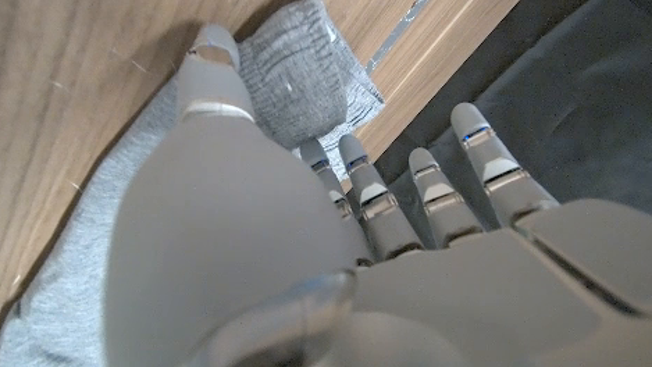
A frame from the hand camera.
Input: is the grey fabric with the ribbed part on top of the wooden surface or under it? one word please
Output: on
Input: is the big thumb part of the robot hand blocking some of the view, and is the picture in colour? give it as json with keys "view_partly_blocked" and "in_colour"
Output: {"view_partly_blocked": true, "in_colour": true}
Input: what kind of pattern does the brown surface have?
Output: it has a streaky wood grain pattern.
Input: Can you tell me whether pixel (540, 67) or the spot at (289, 70) is closer to the camera? Format: JSON
Output: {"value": "spot at (289, 70)"}
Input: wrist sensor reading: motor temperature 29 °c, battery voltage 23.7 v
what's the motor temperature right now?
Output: 29 °c
